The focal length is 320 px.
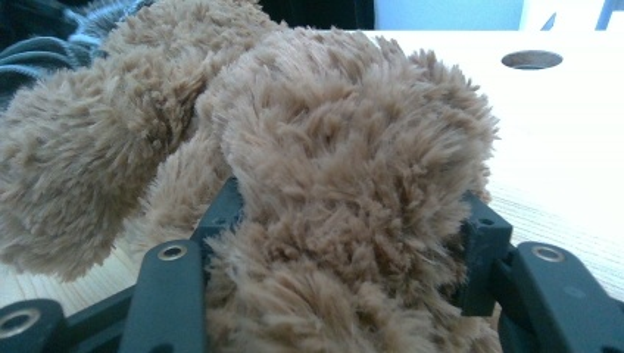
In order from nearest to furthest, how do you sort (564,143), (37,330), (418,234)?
(37,330) < (418,234) < (564,143)

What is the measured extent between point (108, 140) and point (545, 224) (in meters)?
0.205

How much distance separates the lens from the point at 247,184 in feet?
0.244

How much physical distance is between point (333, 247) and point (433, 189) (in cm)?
2.7

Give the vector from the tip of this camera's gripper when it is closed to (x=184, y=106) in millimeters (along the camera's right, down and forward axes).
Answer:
(-57, -33, 10)

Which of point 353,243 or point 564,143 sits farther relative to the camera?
point 564,143

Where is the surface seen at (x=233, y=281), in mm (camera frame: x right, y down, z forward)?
(-17, 23, 68)

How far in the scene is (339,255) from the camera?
69 millimetres

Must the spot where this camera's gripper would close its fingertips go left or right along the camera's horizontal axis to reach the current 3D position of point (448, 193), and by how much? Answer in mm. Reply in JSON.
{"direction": "right", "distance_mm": 23}

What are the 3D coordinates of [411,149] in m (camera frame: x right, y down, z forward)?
(0.023, -0.006, 0.074)

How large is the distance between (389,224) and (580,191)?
0.557 feet

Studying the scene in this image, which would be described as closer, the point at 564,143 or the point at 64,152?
the point at 64,152

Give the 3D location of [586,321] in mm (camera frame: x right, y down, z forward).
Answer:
(44, 24, 51)

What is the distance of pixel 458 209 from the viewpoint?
0.074m

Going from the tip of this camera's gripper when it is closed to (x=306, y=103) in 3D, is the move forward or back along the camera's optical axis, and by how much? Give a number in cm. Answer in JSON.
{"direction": "back", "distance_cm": 3.3}

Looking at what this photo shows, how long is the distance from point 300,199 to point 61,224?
9.6 centimetres

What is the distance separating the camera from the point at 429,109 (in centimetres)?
7.6

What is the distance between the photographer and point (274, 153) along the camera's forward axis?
0.075m

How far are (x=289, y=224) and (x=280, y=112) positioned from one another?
28 mm

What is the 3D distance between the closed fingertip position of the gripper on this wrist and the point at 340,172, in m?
0.040

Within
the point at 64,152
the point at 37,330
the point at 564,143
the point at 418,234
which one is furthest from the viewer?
the point at 564,143

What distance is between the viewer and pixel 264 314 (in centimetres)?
6.4

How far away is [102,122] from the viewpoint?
0.113m

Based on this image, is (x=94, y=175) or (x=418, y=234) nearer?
(x=418, y=234)

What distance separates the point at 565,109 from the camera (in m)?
0.239

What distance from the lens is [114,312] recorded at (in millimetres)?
62

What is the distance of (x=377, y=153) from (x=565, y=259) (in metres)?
0.045
